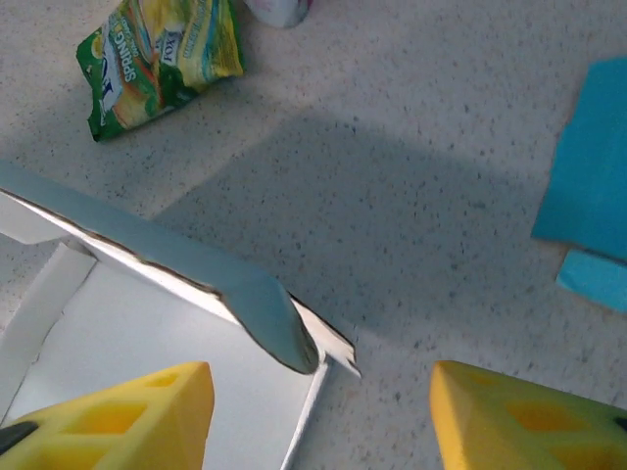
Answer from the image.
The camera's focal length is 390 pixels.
After the wrist spins the camera 360 degrees about its viewing axis, where does the box at (131, 299) appear, left or right? Answer in JSON.
=> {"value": "left"}
Would shoving the box at (131, 299) rightward bring it closer to the middle of the picture? Answer in JSON.
=> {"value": "yes"}
Were the photo reflected across its vertical midline, where would the green snack packet at (158, 51) end up, left or right? Answer in JSON.
=> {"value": "right"}
If the camera turned toward the green snack packet at (158, 51) and badly overshot, from which edge of the view would the green snack packet at (158, 51) leave, left or right? Answer in JSON.
=> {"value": "right"}
